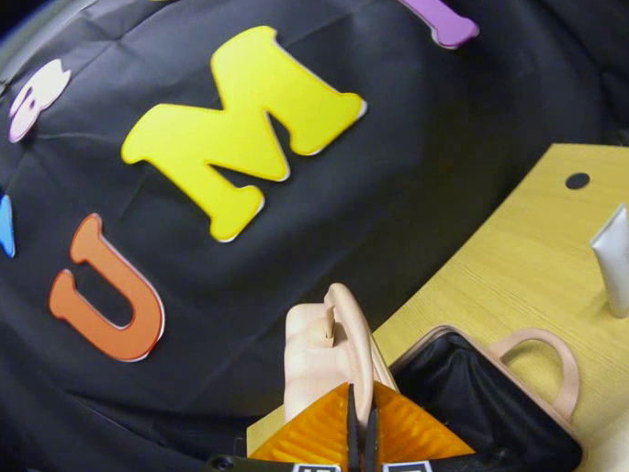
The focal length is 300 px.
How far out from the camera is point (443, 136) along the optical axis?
0.42 meters

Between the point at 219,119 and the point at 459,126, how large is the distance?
0.39 metres

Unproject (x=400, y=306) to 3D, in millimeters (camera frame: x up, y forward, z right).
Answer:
(-143, 491, 153)

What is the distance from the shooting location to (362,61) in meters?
0.40

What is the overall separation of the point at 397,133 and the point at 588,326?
1.381 ft

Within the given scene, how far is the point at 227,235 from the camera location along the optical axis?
0.44m

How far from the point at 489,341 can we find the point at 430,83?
48.3cm

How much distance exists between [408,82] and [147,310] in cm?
63.5

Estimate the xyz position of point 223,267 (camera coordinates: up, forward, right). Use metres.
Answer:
(-0.055, 0.449, -0.147)

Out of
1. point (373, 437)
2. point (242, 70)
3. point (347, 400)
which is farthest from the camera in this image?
point (242, 70)

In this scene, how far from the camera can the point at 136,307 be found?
18.00 inches

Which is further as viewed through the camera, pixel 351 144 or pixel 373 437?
pixel 351 144

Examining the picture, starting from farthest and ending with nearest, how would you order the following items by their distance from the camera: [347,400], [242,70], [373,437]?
[242,70] > [347,400] > [373,437]

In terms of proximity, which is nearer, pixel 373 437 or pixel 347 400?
pixel 373 437

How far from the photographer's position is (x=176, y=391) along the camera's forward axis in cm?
49.0

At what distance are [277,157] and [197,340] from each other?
382 millimetres

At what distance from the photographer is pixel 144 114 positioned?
15.76 inches

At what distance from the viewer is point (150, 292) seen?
0.45 m

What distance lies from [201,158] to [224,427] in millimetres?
652

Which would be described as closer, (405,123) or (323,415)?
(323,415)

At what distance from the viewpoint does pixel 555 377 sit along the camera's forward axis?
22.0cm

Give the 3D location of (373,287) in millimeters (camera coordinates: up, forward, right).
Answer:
(-99, 473, 98)

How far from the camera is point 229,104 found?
0.40 metres
